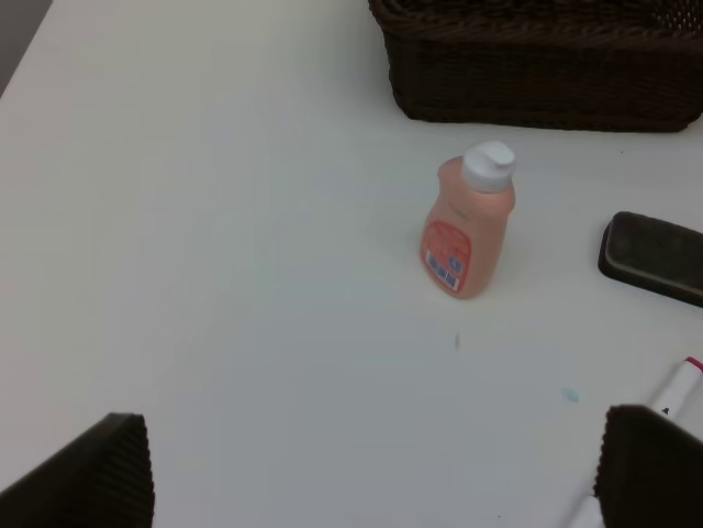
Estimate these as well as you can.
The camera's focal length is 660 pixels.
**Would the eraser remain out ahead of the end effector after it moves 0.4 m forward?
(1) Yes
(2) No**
(2)

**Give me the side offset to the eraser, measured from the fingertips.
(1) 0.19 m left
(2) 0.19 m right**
(2)

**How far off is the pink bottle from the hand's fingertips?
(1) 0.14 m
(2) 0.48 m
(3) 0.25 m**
(3)

